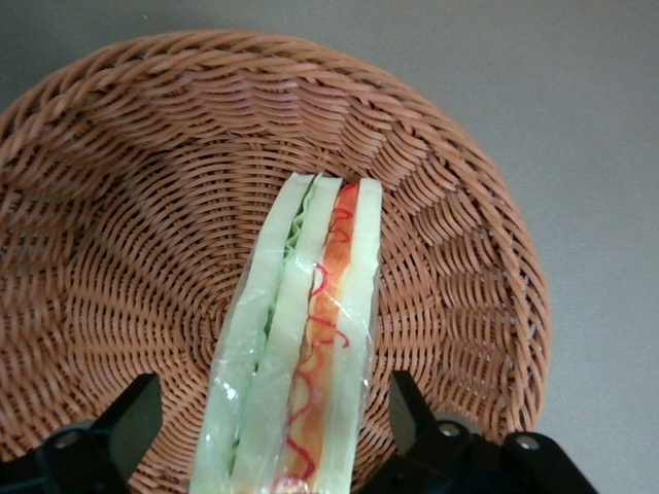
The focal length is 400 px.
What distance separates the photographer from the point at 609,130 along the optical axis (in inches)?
8.56

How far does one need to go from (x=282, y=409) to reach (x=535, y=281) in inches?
4.81

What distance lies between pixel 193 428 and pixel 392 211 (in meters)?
0.173

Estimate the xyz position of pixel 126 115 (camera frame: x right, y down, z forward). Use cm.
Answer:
(-9.5, -6.3, 18.4)

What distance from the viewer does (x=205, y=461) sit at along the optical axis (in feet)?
0.384

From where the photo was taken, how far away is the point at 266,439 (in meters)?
0.118

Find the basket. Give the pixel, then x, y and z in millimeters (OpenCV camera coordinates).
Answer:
[124,206], at (-112, -25, 213)

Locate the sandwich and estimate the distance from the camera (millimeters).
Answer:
[304, 350], 136 millimeters

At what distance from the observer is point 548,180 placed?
0.729 feet

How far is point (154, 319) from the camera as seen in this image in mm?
224

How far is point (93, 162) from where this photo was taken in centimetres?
19.6

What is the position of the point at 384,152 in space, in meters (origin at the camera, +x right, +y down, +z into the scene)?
(0.025, -0.047, 0.188)

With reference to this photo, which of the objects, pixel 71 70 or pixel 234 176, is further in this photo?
pixel 234 176

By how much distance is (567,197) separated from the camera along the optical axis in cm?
22.4

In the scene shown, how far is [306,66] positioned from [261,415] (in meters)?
0.131

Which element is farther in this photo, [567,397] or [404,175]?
[567,397]

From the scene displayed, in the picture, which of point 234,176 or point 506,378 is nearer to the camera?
point 506,378

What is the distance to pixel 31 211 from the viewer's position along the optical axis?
19.3 cm

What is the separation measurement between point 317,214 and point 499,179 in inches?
3.11
